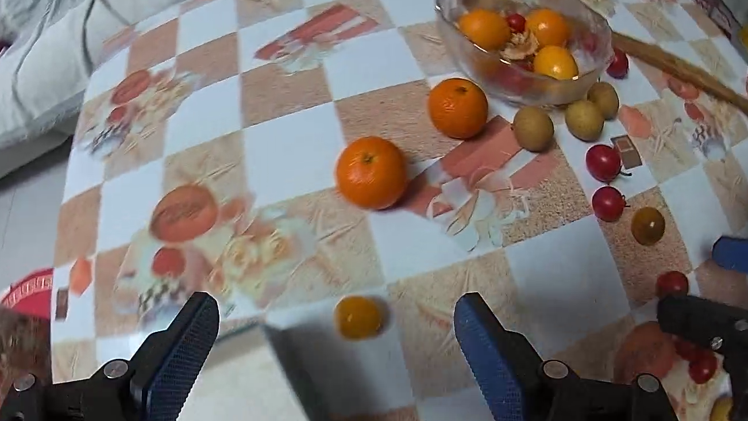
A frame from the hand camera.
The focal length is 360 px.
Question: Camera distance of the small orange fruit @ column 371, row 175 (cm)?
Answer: The depth is 17.5 centimetres.

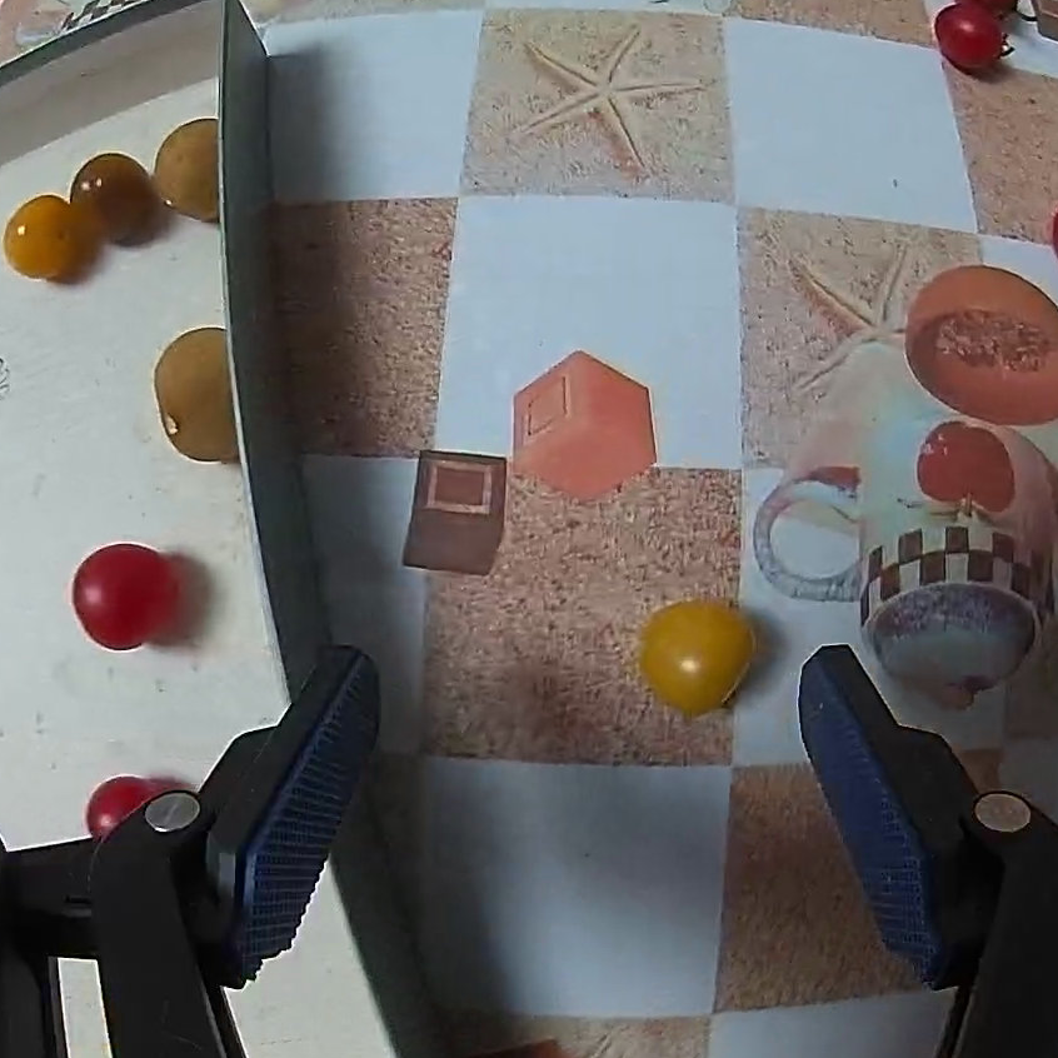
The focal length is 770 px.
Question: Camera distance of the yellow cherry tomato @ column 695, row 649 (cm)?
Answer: The depth is 14.1 centimetres.

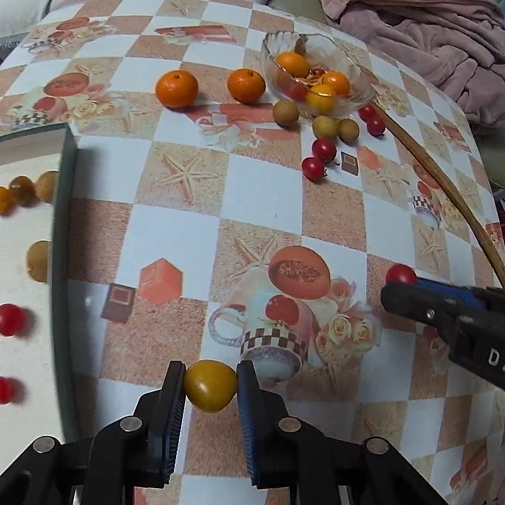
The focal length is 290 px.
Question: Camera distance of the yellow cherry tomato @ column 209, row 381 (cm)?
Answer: The depth is 10.9 centimetres.

